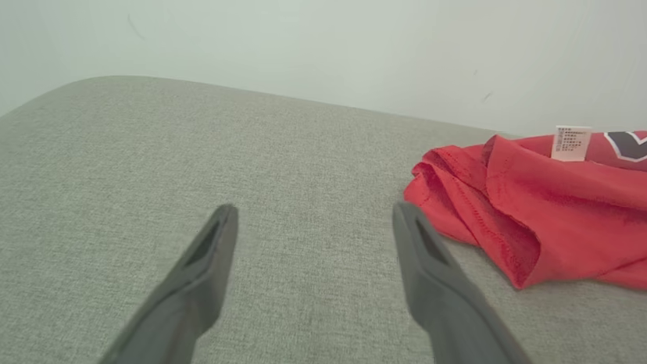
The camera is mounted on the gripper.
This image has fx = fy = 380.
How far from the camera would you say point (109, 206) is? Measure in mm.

Approximately 243 mm.

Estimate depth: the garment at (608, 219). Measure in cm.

Approximately 26.9 cm.

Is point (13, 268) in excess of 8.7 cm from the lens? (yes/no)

Yes.

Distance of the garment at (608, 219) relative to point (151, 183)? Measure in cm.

Approximately 32.8 cm.

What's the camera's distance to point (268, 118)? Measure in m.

Approximately 0.389 m.

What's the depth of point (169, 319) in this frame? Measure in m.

Approximately 0.069 m.

